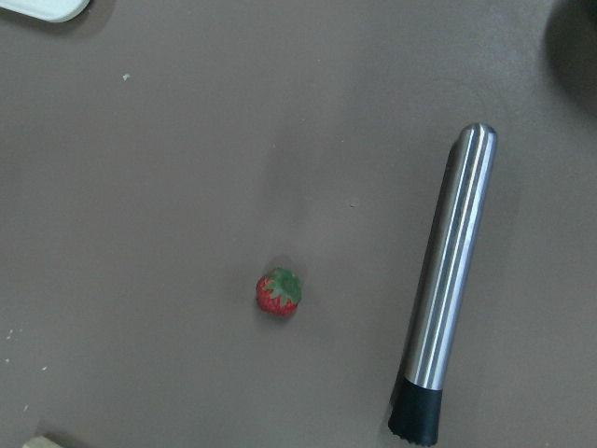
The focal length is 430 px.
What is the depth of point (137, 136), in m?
0.34
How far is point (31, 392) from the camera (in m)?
0.35
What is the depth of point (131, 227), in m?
0.34
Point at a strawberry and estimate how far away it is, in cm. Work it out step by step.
Location: (278, 287)
Endpoints: (256, 284), (301, 298)
Size in the image = √((301 - 256)² + (298 - 284)²) = 47 px
Real size ≈ 3.2 cm
Depth = focal length × real size / size in the image = 430 × 3.2 / 47 = 29.3 cm
